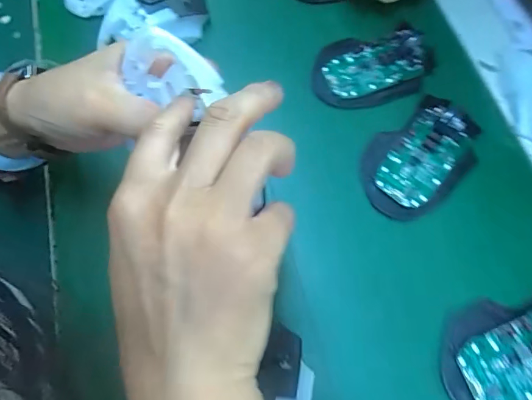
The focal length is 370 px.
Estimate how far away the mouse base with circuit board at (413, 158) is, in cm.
30.8
